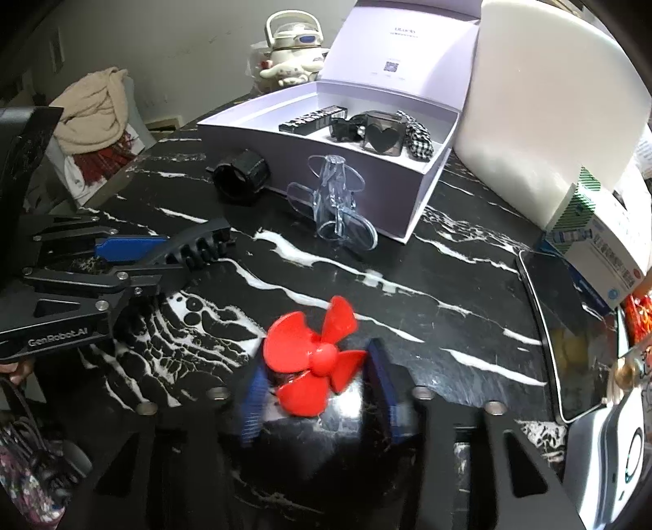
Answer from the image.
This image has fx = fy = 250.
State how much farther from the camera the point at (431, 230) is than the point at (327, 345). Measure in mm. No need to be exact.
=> Roughly 74 millimeters farther from the camera.
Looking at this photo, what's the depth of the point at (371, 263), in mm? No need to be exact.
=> 162 millimeters, roughly.
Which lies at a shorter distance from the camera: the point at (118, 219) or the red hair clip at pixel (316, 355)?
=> The closer one is the red hair clip at pixel (316, 355).
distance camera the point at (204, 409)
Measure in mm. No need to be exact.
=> It's roughly 66 millimeters from the lens.
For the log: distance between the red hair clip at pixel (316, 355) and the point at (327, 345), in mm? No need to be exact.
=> Straight line: 7 millimeters.
